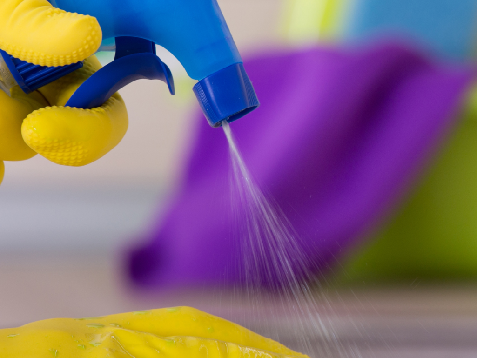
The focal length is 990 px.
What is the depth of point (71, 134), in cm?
32.5
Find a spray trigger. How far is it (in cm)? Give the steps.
Location: (122, 73)
Edges: (66, 104), (155, 54)
Size in the image = sqrt((155 - 66)**2 + (104 - 54)**2) = 102 px
True size ~ 3.5 cm
Distance from the camera = focal length * true size / size in the image = 990 * 3.5 / 102 = 34.0 cm
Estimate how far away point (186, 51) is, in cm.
31.1
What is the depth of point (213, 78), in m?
0.31
